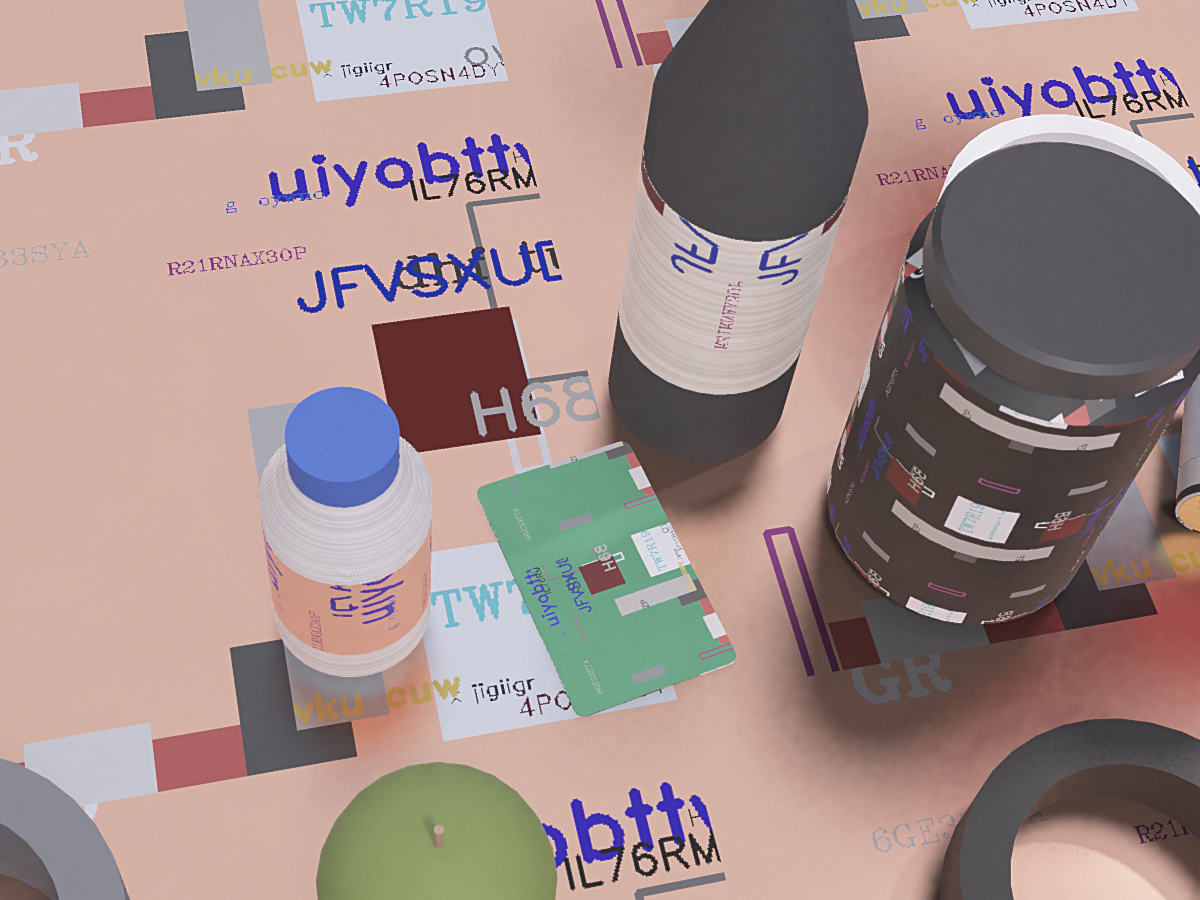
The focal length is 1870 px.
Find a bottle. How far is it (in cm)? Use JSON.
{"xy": [347, 535], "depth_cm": 49.9}
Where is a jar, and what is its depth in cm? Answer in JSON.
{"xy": [1017, 379], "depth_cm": 48.2}
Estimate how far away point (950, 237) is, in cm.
49.1
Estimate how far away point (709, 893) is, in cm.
53.4
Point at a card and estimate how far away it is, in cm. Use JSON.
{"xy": [604, 578], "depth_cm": 58.5}
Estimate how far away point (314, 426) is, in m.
0.49
